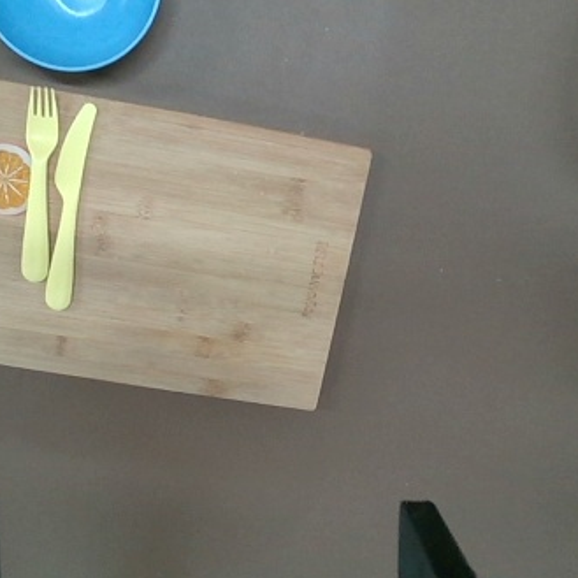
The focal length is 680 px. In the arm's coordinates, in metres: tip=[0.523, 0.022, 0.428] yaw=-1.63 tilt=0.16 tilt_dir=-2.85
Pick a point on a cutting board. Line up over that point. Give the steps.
Cutting board: pixel (157, 253)
Where the gripper would land: (201, 212)
Gap right in the image ≈ -0.039 m
Gap up in the image ≈ -0.034 m
Image right, in the arm's axes = (cos(yaw), sin(yaw)) = (cos(-1.63), sin(-1.63)) = (-0.059, -0.998)
Image up, in the arm's axes = (-sin(yaw), cos(yaw)) = (0.998, -0.059)
Move = gap right * image right + gap up * image up = -0.039 * (-0.059, -0.998) + (-0.034) * (0.998, -0.059) = (-0.032, 0.041) m
Goal = tip + move = (0.523, 0.022) + (-0.032, 0.041) = (0.491, 0.063) m
Distance to move = sqrt((-0.032)^2 + 0.041^2) = 0.052 m
Lined up already (within 0.02 m)? 0.052 >= 0.02, so no
